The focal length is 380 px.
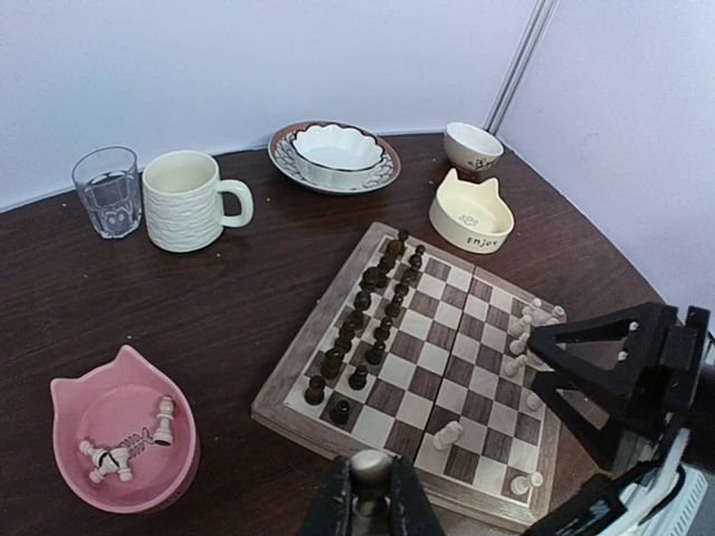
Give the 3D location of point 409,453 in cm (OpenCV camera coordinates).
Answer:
(3.5, 14.9, 29.5)

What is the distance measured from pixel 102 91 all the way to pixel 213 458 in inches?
19.20

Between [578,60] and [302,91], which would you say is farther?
[578,60]

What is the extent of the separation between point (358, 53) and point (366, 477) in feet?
2.147

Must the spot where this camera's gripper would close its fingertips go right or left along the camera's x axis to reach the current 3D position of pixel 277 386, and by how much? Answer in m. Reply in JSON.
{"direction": "left", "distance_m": 0.079}

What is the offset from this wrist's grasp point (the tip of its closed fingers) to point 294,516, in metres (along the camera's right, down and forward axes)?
(-0.061, 0.142, 0.169)

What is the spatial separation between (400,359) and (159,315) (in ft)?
0.831

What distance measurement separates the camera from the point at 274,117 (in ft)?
1.920

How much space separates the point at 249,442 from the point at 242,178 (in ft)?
1.253

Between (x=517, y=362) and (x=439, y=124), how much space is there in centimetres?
63.1

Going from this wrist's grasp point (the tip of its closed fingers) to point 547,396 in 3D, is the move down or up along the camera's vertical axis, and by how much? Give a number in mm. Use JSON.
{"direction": "down", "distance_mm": 24}

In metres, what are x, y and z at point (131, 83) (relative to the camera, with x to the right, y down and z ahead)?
(-0.330, -0.273, 0.405)

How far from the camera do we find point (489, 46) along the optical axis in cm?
69.6

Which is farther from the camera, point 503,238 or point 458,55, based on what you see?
point 458,55

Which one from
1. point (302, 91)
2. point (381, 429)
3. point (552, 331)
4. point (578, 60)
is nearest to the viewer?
point (552, 331)

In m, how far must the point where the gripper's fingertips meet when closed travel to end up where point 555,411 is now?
0.169

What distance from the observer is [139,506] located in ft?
0.667

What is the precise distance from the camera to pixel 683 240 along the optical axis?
1.876 feet

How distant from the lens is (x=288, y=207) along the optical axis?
1.655 ft

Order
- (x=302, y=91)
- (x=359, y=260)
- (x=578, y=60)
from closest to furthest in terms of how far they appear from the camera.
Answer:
(x=359, y=260) < (x=302, y=91) < (x=578, y=60)

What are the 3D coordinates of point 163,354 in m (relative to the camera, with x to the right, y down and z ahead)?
(-0.199, 0.074, 0.326)

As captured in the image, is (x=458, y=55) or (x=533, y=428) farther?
(x=458, y=55)

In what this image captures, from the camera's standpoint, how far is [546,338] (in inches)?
7.70

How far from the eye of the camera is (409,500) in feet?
0.230

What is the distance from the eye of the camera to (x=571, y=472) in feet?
1.089

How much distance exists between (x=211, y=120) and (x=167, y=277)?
28.6cm

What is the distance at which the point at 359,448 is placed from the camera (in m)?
0.291
